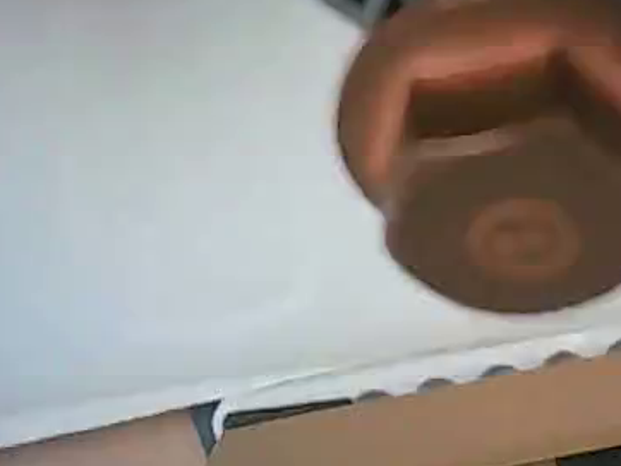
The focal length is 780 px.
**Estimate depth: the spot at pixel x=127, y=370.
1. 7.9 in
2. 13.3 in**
2. 13.3 in

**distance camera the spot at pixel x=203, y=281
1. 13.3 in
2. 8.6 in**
1. 13.3 in

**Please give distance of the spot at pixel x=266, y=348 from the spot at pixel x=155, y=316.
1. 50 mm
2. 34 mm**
1. 50 mm

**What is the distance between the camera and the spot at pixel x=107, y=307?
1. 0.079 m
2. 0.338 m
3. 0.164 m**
2. 0.338 m

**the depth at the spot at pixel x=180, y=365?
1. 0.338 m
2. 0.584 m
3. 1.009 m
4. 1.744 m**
1. 0.338 m

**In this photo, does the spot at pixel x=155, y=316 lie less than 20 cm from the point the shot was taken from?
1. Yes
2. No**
2. No

